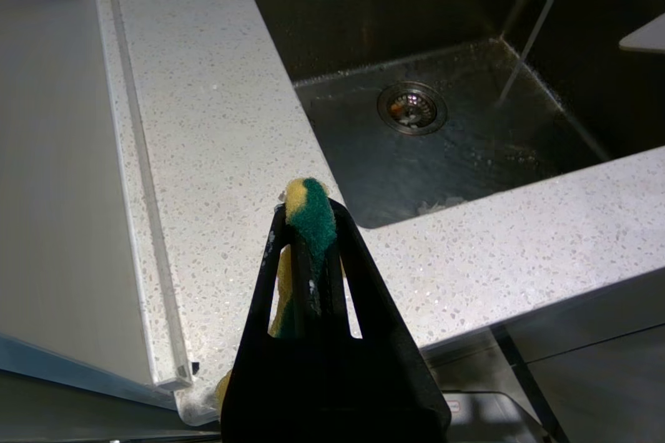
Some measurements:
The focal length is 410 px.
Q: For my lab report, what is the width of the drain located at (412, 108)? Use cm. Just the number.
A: 11.9
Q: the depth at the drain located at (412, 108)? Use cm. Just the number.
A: 69.8
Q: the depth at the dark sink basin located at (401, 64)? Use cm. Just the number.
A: 73.2
